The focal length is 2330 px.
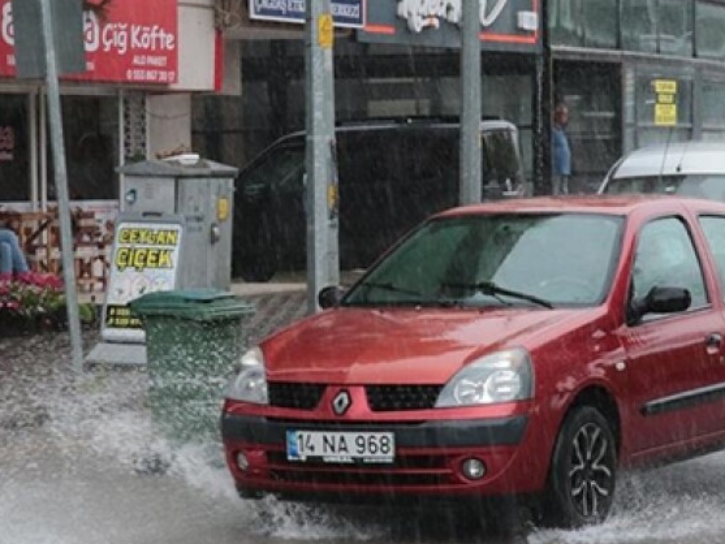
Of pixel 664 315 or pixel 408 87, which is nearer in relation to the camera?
pixel 664 315

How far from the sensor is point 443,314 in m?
10.7

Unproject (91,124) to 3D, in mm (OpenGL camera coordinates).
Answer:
(-2931, 1599, -25389)

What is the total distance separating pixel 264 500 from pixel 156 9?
545 inches

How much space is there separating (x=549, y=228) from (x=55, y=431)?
4.25 metres

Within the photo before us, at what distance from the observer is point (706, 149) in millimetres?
21614

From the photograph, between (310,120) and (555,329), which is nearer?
(555,329)

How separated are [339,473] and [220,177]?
7712mm

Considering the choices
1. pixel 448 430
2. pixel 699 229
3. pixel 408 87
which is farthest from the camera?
pixel 408 87

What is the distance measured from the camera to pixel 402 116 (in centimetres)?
3118

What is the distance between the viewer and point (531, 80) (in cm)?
3539

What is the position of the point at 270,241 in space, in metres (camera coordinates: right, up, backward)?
(-1.10, 0.36, -27.90)

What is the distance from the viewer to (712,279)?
11.7 m

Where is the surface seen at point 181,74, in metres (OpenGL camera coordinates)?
(-1.95, 2.12, -25.25)

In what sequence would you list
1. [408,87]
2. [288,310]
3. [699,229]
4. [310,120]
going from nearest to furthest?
[699,229], [310,120], [288,310], [408,87]

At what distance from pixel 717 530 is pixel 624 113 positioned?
26586 mm

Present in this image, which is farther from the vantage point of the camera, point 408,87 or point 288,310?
point 408,87

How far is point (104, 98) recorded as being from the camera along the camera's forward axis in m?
25.5

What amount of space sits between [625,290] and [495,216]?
1093 millimetres

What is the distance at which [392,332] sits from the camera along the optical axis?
10.5 metres

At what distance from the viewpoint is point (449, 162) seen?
28.8 metres

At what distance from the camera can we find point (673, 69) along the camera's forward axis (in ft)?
125

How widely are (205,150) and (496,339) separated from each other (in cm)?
2510
